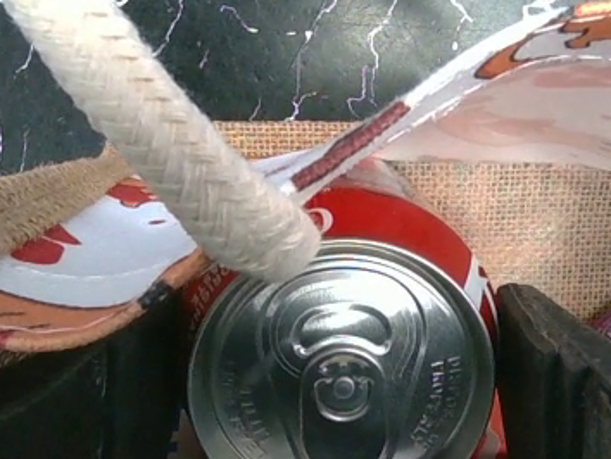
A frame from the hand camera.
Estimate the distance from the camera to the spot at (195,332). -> 0.118 metres
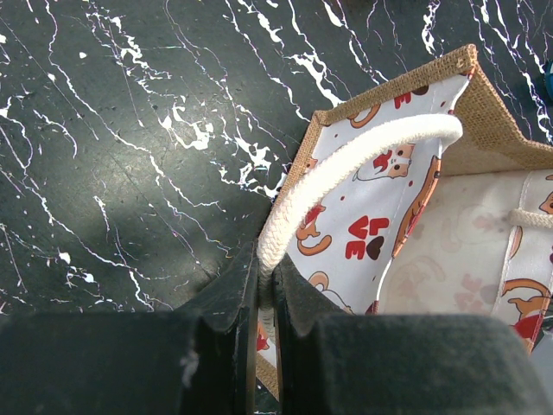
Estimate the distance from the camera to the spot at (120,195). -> 0.253 metres
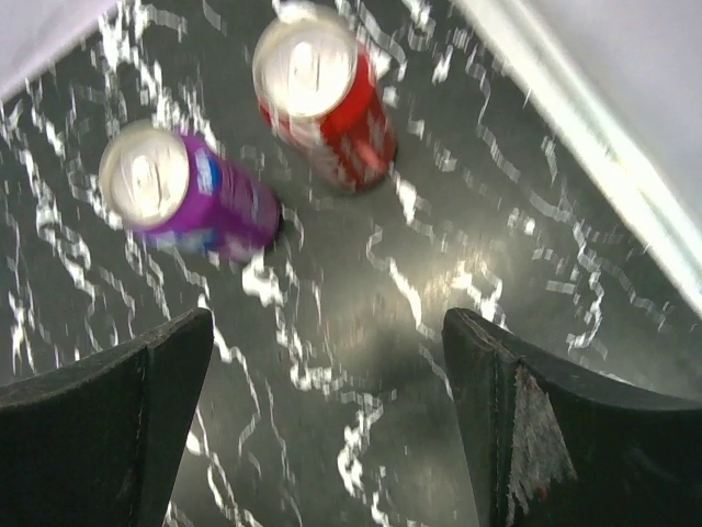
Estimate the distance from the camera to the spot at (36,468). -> 0.064 metres
